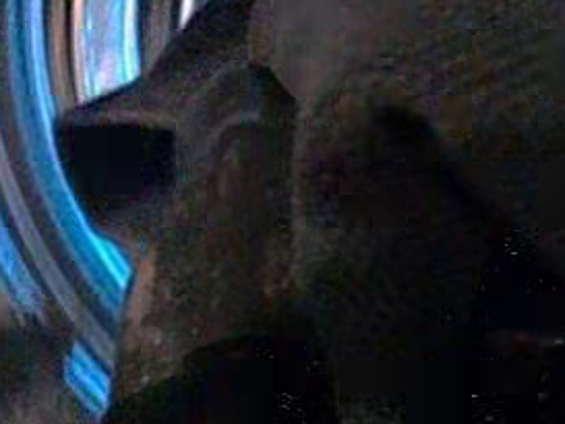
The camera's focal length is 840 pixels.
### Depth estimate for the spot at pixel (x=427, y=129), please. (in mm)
58 millimeters.

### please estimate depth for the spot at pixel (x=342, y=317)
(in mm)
63 millimeters.

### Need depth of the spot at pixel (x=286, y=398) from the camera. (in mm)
63 millimeters.

